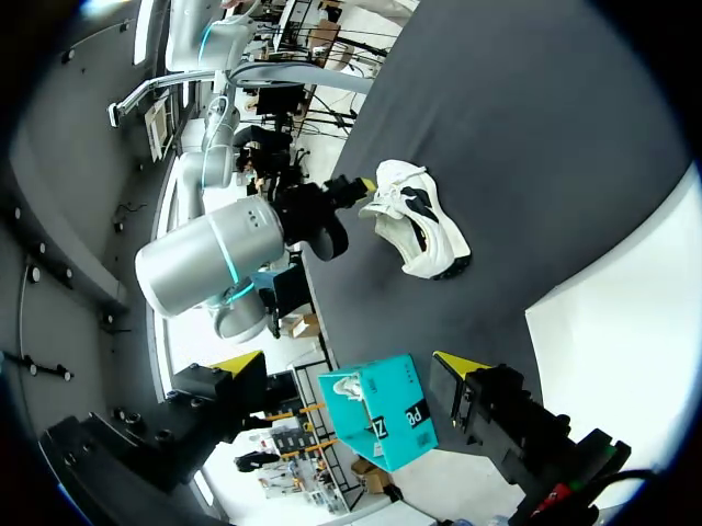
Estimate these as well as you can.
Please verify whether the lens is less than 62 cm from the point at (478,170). yes
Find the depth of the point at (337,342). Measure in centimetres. approx. 101.2 cm
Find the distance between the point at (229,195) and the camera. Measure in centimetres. approx. 387.6 cm
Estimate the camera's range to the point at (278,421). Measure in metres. approx. 2.547 m
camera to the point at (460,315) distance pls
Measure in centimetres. approx. 40.3 cm
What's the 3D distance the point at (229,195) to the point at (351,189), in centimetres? approx. 438.5 cm
